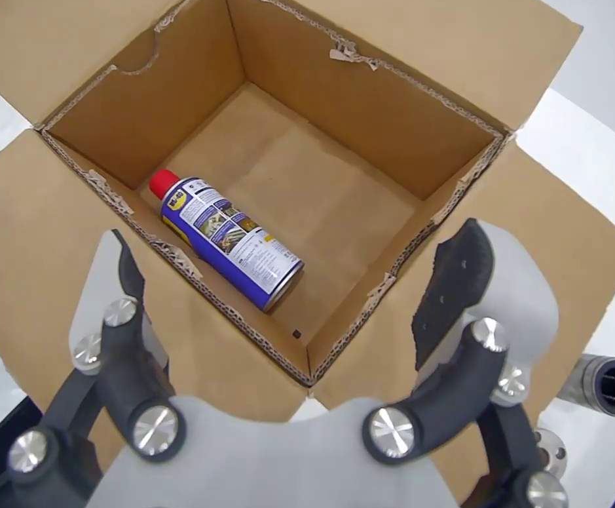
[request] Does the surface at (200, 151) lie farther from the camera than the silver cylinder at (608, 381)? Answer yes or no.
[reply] Yes.
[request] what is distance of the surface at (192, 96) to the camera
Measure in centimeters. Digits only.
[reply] 34.7
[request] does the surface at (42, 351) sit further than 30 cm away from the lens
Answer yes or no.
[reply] No.
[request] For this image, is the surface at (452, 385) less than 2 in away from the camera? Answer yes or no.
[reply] No.
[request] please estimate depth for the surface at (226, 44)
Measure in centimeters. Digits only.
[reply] 33.0
